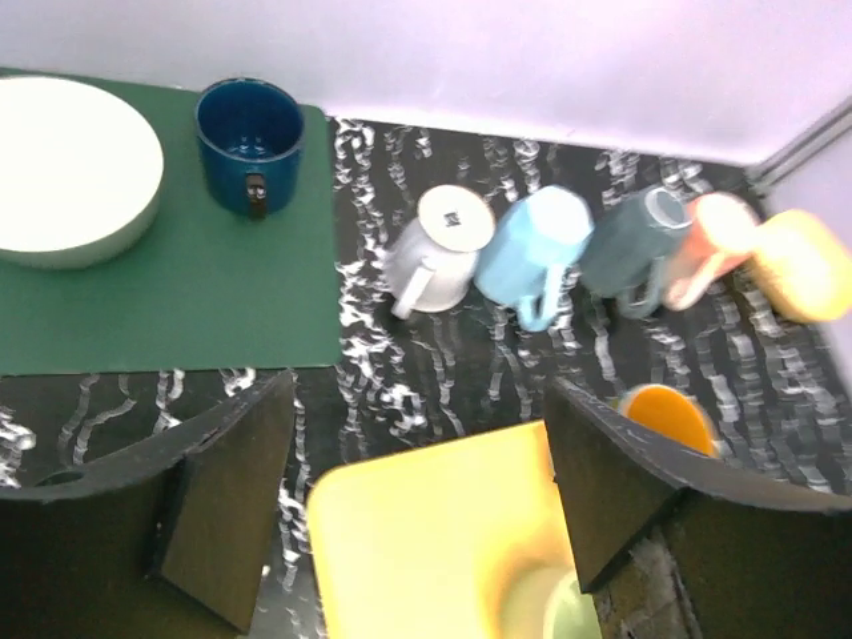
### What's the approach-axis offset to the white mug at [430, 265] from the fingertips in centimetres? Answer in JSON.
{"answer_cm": 24.1}

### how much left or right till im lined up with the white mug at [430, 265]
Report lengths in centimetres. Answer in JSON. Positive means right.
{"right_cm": 0.3}

